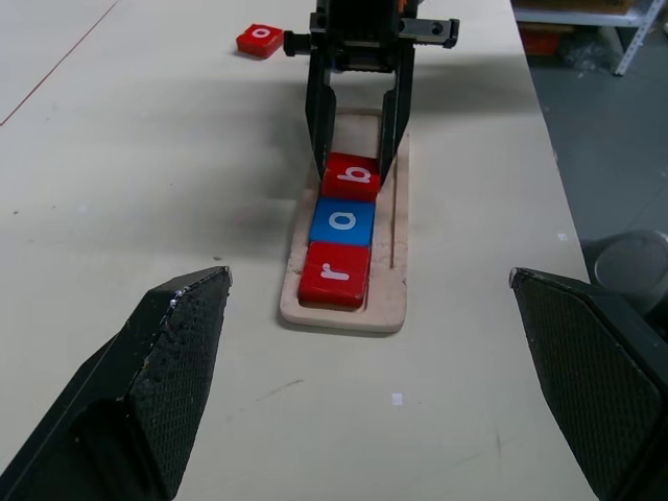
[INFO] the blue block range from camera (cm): 21.5
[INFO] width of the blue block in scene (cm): 3.1
